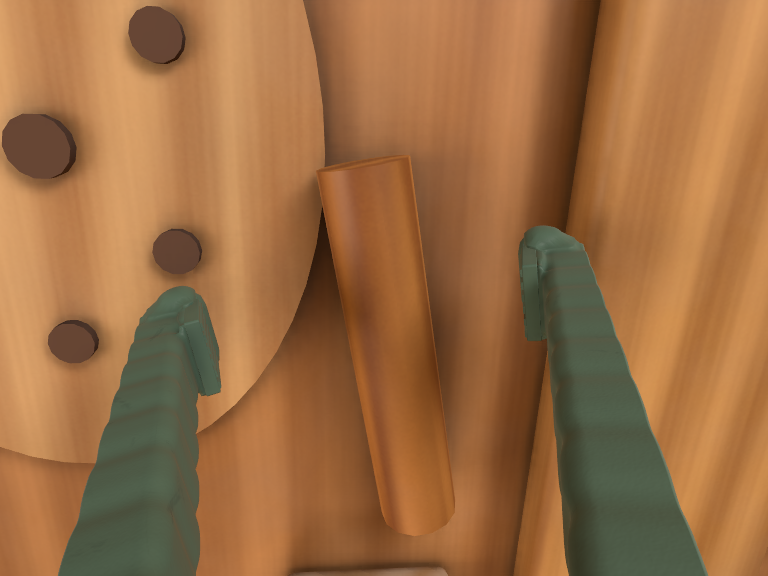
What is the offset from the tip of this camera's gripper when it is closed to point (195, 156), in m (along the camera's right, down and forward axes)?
(-0.079, -0.065, 0.000)

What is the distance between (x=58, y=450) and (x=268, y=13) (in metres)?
0.250

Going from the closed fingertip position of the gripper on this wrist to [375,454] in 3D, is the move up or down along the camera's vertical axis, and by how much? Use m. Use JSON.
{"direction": "down", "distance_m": 0.085}

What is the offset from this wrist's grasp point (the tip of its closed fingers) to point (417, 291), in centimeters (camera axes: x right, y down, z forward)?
(2.4, -0.2, 0.3)

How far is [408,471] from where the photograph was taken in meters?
0.262

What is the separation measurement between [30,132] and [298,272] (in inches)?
5.15

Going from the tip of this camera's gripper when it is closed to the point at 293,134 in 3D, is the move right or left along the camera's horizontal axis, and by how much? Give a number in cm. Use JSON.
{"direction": "left", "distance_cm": 3.4}

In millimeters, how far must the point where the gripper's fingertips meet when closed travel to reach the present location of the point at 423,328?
33

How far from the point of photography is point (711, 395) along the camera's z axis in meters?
0.277

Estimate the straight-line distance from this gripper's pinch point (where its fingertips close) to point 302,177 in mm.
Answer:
66

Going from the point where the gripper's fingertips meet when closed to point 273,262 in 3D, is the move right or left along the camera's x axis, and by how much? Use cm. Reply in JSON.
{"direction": "left", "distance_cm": 4.7}

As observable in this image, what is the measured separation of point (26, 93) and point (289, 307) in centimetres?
14.9

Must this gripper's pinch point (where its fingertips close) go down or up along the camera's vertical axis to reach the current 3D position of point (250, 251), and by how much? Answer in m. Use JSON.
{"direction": "up", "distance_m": 0.022}

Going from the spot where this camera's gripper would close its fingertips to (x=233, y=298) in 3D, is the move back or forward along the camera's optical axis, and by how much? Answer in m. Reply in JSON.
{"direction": "forward", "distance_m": 0.023}

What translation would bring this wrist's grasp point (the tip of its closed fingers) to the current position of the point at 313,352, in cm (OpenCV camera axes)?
(-3.1, 3.2, 4.8)

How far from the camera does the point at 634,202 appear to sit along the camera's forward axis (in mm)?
237

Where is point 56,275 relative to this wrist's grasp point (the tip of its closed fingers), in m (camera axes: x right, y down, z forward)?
(-0.151, -0.010, 0.010)

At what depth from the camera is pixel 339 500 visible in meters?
0.316

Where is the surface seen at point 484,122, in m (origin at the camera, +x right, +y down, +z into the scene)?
(0.051, -0.083, 0.252)

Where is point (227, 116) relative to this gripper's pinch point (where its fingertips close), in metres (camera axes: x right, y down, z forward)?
(-0.063, -0.083, -0.004)
